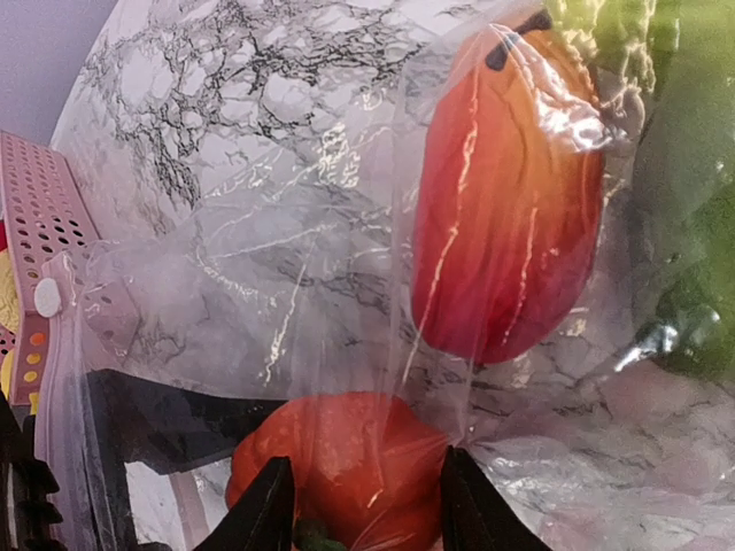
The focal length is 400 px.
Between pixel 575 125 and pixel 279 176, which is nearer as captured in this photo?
pixel 575 125

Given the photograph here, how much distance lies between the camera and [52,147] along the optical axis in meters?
0.361

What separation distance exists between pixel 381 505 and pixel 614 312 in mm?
92

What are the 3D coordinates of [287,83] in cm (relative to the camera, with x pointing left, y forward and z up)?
(3.6, 18.3, 9.6)

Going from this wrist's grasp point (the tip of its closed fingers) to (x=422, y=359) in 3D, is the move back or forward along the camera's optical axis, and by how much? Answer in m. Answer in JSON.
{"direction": "forward", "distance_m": 0.045}

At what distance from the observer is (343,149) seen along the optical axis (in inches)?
6.42

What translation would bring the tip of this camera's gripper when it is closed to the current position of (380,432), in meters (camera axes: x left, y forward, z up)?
(-0.004, 0.010, 0.007)

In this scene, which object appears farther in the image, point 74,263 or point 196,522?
point 74,263

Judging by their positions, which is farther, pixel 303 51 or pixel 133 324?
pixel 133 324

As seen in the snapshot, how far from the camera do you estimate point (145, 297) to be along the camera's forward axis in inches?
8.26

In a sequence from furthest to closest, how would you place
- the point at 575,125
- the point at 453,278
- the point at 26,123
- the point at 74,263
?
1. the point at 26,123
2. the point at 74,263
3. the point at 453,278
4. the point at 575,125

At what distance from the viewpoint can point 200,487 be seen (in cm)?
18.7

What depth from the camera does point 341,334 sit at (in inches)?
6.11

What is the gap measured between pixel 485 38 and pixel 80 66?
0.502 metres

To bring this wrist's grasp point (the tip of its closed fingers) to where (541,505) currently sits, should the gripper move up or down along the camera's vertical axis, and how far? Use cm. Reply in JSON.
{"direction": "down", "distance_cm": 3.1}

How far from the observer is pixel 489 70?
0.095 metres

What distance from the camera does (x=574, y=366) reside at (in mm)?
114

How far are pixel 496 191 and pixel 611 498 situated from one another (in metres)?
0.111

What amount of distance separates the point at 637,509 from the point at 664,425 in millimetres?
32

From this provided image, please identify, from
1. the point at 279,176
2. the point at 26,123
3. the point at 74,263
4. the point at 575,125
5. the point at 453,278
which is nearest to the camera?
the point at 575,125

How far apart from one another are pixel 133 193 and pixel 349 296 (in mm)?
187

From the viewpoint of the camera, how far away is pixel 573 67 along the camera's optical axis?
3.27 inches

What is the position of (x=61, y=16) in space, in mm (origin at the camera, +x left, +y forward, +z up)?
(393, 341, 338)

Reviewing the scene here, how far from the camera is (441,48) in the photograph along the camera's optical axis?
0.479ft

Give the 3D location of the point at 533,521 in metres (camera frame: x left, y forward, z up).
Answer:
(-0.062, 0.112, -0.089)

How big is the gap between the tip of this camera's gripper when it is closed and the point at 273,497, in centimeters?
2.9

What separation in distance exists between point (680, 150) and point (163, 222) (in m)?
0.253
